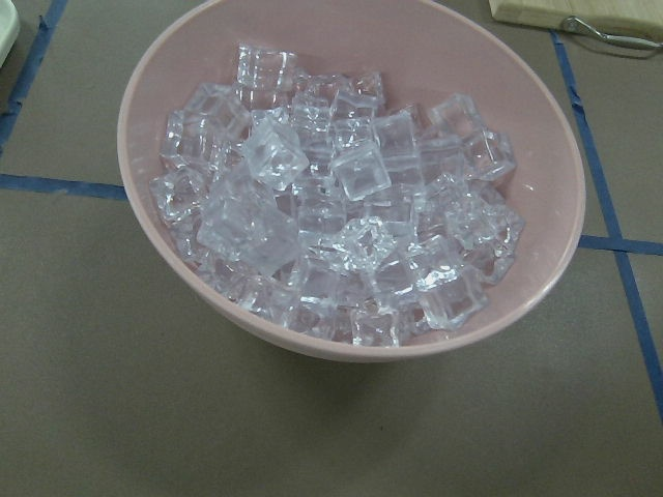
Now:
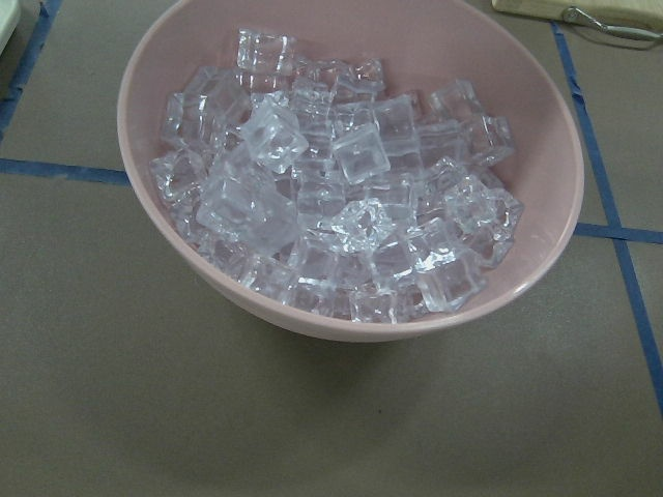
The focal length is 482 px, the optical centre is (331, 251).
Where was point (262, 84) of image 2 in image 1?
[262, 99]
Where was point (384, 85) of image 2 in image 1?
[384, 99]
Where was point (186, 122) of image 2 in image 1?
[187, 140]
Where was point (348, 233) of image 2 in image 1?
[349, 251]
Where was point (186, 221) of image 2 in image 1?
[187, 240]
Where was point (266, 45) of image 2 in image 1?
[266, 60]
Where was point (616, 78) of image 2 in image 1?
[616, 87]
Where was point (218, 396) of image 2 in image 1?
[218, 413]
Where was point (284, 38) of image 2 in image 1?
[283, 54]
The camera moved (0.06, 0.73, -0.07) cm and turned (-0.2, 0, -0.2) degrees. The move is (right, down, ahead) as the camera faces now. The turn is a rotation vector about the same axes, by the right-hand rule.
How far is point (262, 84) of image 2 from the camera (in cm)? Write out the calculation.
Same point in image 1: (262, 99)
Lens distortion: small
Without the rotation = (262, 99) rotated by (0.2, 0, 0.2) degrees = (262, 97)
Disparity in y = 97 - 84 = 13 px
Pixels from centre = 97 - 251 = -154 px
Depth = (focal length * move down - pixels from centre * move ahead) / disparity = (482 * 0.73 - (-154) * (-0.07)) / 13 = (351.86 - 10.78) / 13 = 341.08 / 13 = 26.2 cm
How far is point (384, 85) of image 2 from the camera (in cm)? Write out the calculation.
Same point in image 1: (384, 99)
Lens distortion: small
Without the rotation = (384, 99) rotated by (0.2, 0, 0.2) degrees = (385, 97)
Disparity in y = 97 - 85 = 12 px
Pixels from centre = 97 - 251 = -154 px
Depth = (focal length * move down - pixels from centre * move ahead) / disparity = (482 * 0.73 - (-154) * (-0.07)) / 12 = (351.86 - 10.78) / 12 = 341.08 / 12 = 28.4 cm
